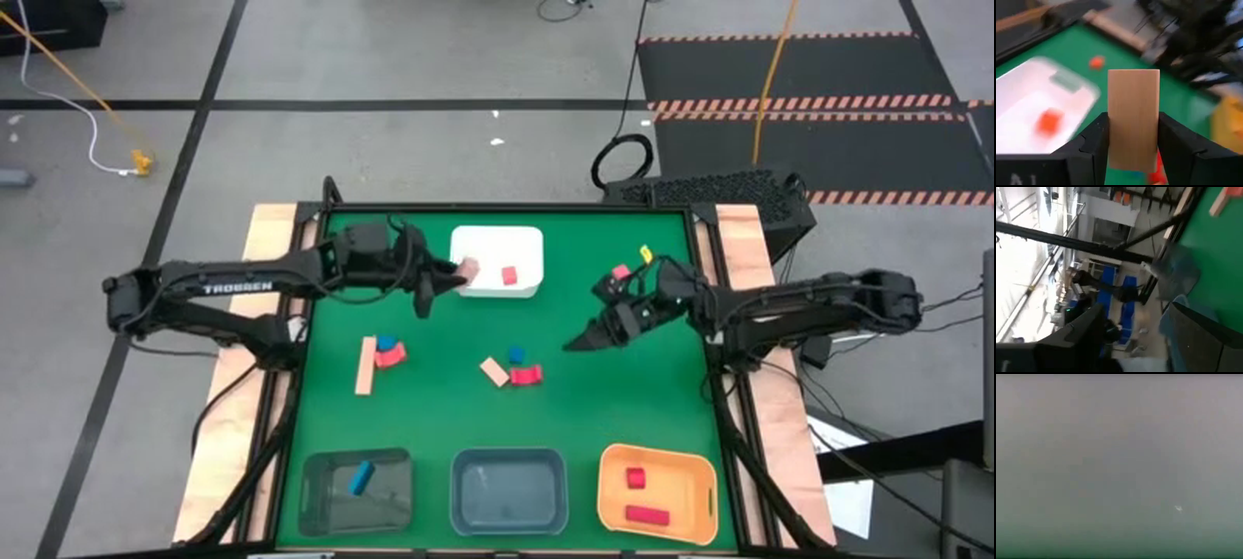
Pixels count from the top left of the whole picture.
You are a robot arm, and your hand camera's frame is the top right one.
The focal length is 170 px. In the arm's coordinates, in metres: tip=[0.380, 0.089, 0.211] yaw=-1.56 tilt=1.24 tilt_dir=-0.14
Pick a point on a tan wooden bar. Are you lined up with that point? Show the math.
Tan wooden bar: pixel (1133, 118)
Where the gripper would land, going straight down: (1131, 123)
Offset right in the image ≈ -0.005 m
Offset up in the image ≈ -0.008 m, ignoring height (the point only appears above the landing spot because of the viewpoint)
Image right, in the arm's axes = (cos(yaw), sin(yaw)) = (cos(-1.56), sin(-1.56)) = (0.011, -1.000)
Image up, in the arm's axes = (-sin(yaw), cos(yaw)) = (1.000, 0.011)
Move = offset right × image right + offset up × image up = -0.005 × (0.011, -1.000) + (-0.008) × (1.000, 0.011) = (-0.008, 0.005) m
Target = tip + move = (0.380, 0.089) + (-0.008, 0.005) = (0.372, 0.094) m
Distance to move = √((-0.008)² + 0.005²) = 0.009 m
Lined up (within 0.02 m)? 0.009 < 0.02, so yes
